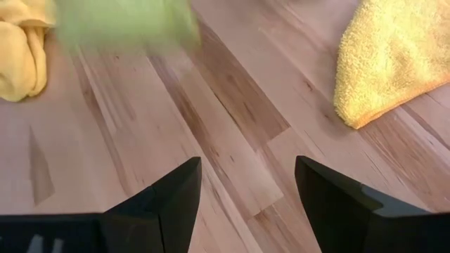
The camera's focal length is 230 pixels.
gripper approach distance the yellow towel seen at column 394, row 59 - 11.6 cm
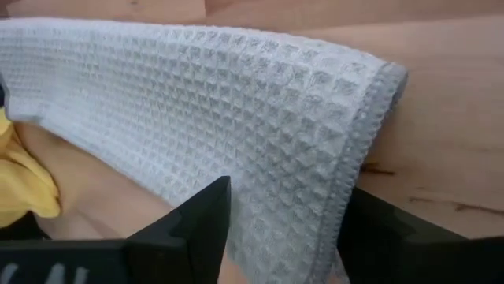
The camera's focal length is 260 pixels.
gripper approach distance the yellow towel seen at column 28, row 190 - 14.8 cm
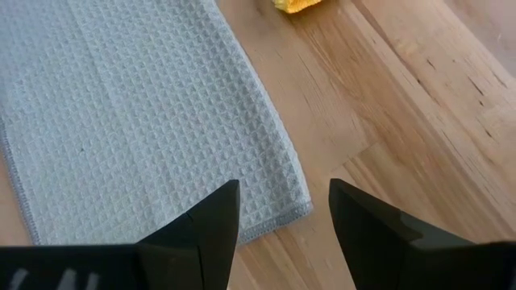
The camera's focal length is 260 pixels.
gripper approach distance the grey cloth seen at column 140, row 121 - 8.8 cm
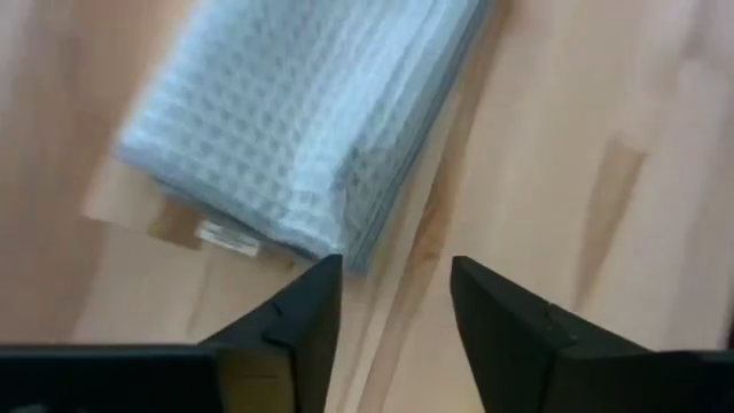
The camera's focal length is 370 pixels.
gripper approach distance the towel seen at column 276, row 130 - 5.4 cm
